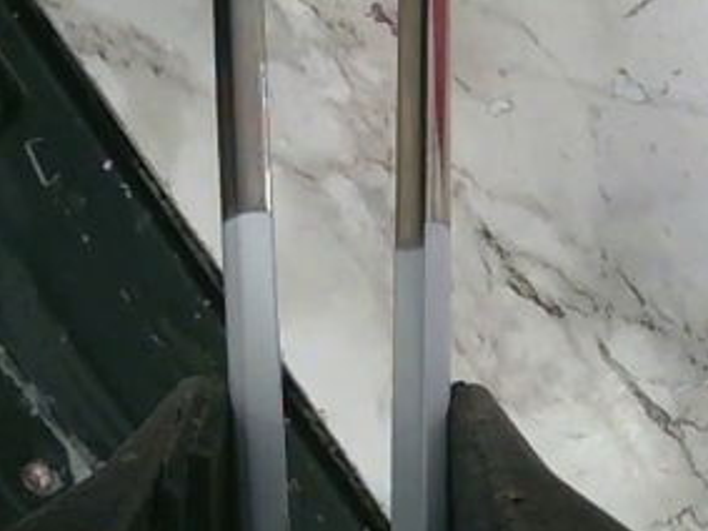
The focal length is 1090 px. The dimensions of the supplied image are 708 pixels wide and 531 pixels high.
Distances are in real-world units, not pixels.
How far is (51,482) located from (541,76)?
18.1cm

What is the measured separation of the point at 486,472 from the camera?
0.345 ft

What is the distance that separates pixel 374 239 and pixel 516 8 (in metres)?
0.067

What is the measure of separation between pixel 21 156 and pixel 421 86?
18.0 centimetres

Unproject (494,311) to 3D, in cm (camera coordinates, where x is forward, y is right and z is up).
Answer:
(27.5, 3.6, -1.2)

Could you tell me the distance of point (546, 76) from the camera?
257 millimetres

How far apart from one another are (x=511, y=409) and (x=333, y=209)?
0.227 ft

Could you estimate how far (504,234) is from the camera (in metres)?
0.269

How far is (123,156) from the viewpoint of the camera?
0.293 meters

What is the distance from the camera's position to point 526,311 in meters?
0.273

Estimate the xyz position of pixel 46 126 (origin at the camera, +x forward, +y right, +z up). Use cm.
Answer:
(29.4, -8.2, 3.7)

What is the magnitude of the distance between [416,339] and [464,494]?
0.095 ft

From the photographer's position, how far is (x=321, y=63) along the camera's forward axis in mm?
270

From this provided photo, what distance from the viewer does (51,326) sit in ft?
1.008

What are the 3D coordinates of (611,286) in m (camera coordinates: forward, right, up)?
(0.266, 0.064, -0.005)

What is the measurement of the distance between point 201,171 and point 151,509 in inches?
7.66

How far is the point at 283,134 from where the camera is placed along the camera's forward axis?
277 mm

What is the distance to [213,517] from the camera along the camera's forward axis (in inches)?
4.31
